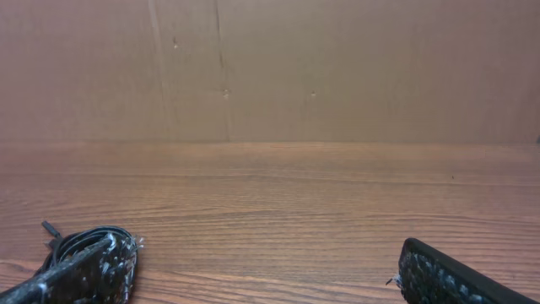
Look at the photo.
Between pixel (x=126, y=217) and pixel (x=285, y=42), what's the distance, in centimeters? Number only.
43.2

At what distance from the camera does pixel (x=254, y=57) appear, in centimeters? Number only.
57.5

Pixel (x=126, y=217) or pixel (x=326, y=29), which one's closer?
pixel (x=126, y=217)

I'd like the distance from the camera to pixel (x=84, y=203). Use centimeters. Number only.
45.4

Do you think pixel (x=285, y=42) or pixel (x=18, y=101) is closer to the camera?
pixel (x=285, y=42)

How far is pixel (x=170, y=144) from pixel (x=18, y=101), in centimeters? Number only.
41.1

